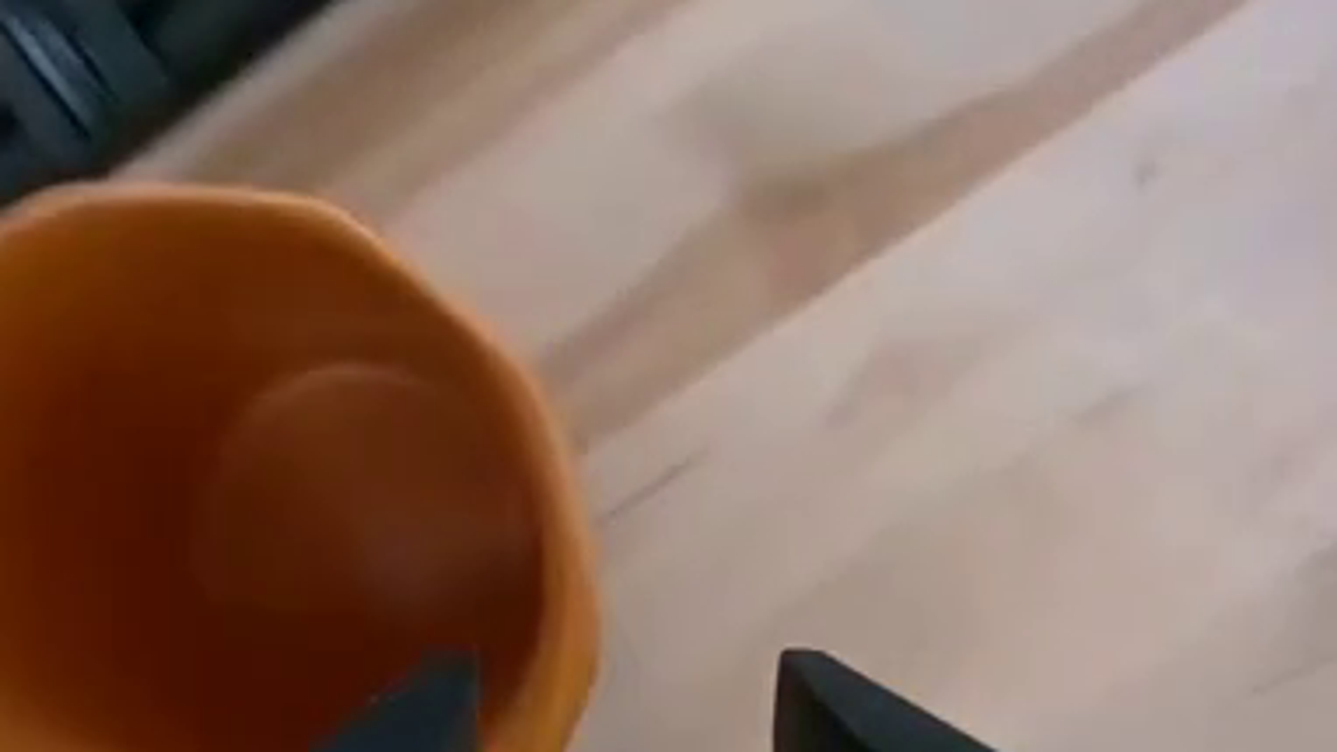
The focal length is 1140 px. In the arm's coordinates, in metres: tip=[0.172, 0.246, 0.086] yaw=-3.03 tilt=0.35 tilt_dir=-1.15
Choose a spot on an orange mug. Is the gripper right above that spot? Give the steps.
Orange mug: pixel (113, 533)
Where the gripper would land: (657, 601)
Gap right in the picture ≈ -0.092 m
Gap up in the picture ≈ 0.013 m
Picture right, in the arm's axes = (cos(yaw), sin(yaw)) = (cos(-3.03), sin(-3.03)) = (-0.994, -0.111)
Picture up, in the arm's axes = (-sin(yaw), cos(yaw)) = (0.111, -0.994)
Move = gap right × picture right + gap up × picture up = -0.092 × (-0.994, -0.111) + 0.013 × (0.111, -0.994) = (0.093, -0.003) m
Goal = tip + move = (0.172, 0.246) + (0.093, -0.003) = (0.265, 0.243) m
Distance to move = √(0.093² + (-0.003)²) = 0.093 m
Lined up (within 0.02 m)? 0.093 ≥ 0.02, so no
